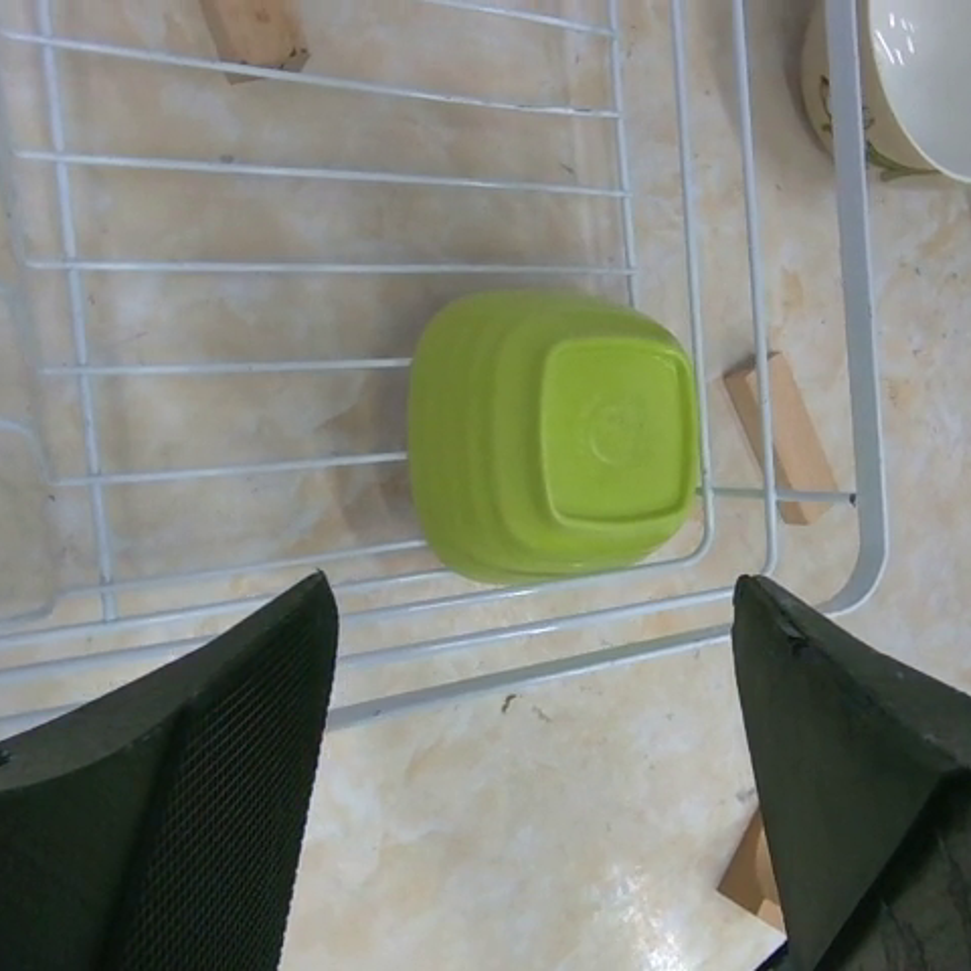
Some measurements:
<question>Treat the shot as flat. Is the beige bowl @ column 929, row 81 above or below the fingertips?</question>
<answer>above</answer>
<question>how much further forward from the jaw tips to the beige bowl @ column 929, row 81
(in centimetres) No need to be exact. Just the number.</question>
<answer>34</answer>
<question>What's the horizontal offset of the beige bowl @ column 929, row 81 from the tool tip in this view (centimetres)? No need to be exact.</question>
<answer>right: 19</answer>
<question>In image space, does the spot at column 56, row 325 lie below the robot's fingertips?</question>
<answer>no</answer>
